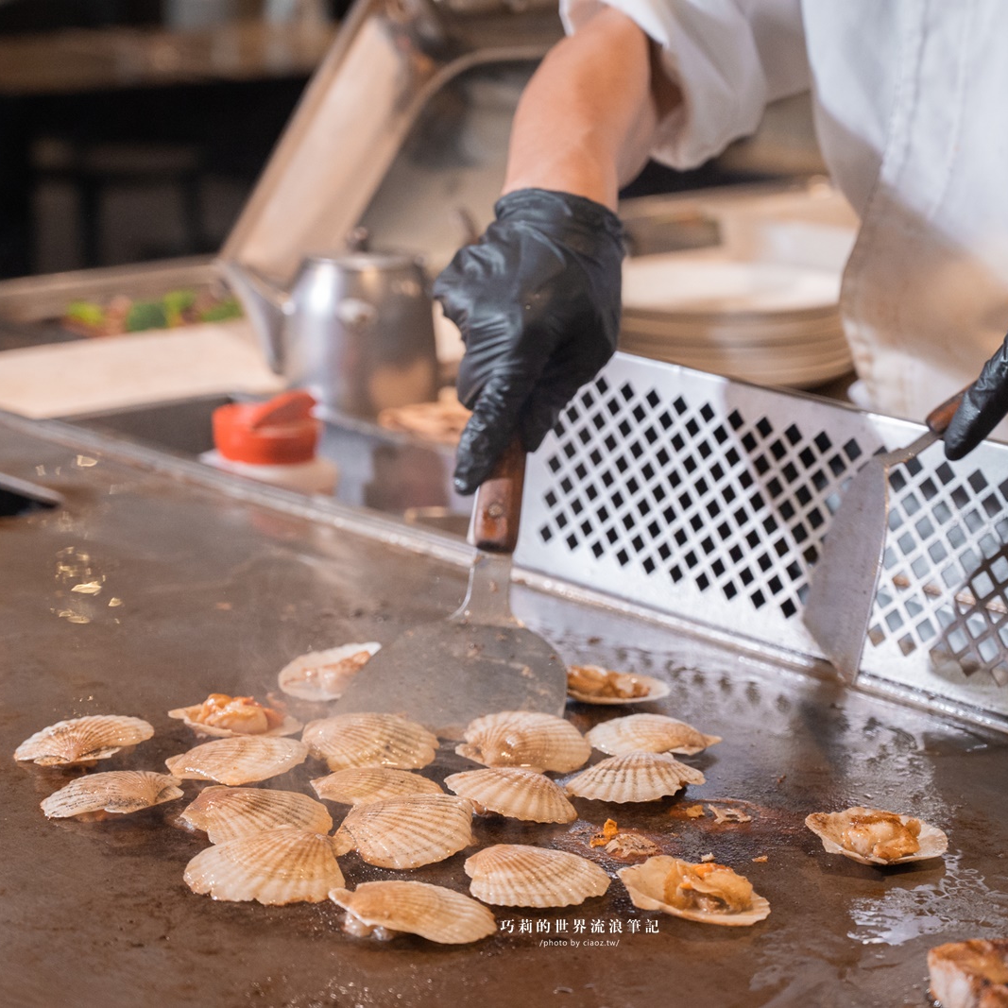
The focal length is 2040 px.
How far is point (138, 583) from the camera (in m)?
1.23
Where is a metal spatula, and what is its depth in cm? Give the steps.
Pixel: (470, 637)
Edges: (432, 727), (525, 452)
Size in the image = sqrt((525 - 432)^2 + (727 - 452)^2) = 290 px
Actual size: about 15.8 cm
Distance = focal length * actual size / size in the image = 2040 * 15.8 / 290 = 111.1 cm
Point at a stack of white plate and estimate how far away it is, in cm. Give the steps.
Pixel: (737, 319)
Edges: (622, 298), (845, 340)
Size in the image = sqrt((845 - 622)^2 + (340 - 298)^2) = 227 px
Actual size: about 17.6 cm
Distance = focal length * actual size / size in the image = 2040 * 17.6 / 227 = 158.2 cm
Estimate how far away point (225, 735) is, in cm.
106.5
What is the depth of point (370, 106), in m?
1.70
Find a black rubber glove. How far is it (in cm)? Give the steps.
Pixel: (530, 319)
Edges: (472, 491), (569, 196)
Size in the image = sqrt((569 - 472)^2 + (491 - 196)^2) = 311 px
Actual size: about 17.5 cm
Distance = focal length * actual size / size in the image = 2040 * 17.5 / 311 = 114.8 cm
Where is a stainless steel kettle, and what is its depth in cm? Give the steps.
Pixel: (347, 328)
Edges: (229, 284), (435, 363)
Size in the image = sqrt((435 - 229)^2 + (363 - 284)^2) = 221 px
Actual size: about 16.9 cm
Distance = focal length * actual size / size in the image = 2040 * 16.9 / 221 = 156.0 cm
